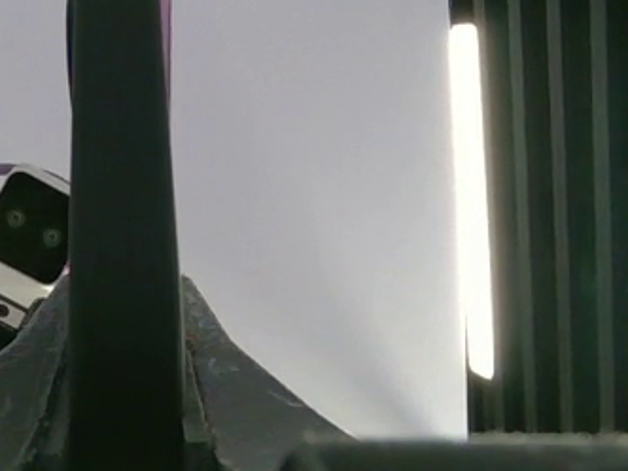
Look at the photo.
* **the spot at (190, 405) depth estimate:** 0.09 m
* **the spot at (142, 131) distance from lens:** 0.10 m
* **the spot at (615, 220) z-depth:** 2.42 m
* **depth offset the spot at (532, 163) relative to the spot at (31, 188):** 2.36 m
